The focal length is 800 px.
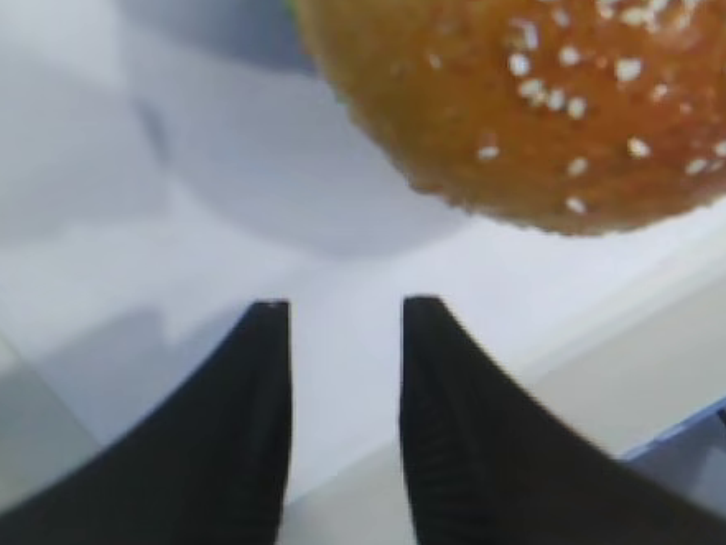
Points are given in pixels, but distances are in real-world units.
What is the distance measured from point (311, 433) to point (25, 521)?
12.5 cm

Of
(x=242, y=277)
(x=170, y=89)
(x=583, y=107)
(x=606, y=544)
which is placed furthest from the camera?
(x=242, y=277)

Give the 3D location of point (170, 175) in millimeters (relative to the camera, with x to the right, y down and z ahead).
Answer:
(-37, -18, 152)

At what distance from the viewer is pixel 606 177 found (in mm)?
99

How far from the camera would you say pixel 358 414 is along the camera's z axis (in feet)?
0.618

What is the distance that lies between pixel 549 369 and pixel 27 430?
11.6 centimetres

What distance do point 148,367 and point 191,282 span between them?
0.069ft

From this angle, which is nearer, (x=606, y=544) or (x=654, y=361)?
(x=606, y=544)

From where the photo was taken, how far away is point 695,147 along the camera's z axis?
0.320ft

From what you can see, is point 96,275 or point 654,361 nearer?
point 96,275

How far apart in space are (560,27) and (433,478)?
5.3 centimetres

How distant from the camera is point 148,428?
8.2 centimetres

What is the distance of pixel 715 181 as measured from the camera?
104mm

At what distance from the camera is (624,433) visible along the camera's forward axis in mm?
183

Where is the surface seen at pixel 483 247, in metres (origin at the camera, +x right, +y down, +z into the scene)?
(0.026, -0.006, 0.179)

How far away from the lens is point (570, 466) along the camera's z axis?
7.5cm

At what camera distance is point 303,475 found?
191mm

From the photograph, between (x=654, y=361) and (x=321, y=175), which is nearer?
(x=321, y=175)

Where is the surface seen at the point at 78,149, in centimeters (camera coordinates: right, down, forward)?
(-5.2, -2.3, 14.5)

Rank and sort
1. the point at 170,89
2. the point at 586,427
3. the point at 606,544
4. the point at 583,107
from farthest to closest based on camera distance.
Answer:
the point at 586,427 > the point at 170,89 > the point at 583,107 > the point at 606,544

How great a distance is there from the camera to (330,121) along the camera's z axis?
0.512 feet

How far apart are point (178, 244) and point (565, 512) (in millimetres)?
109
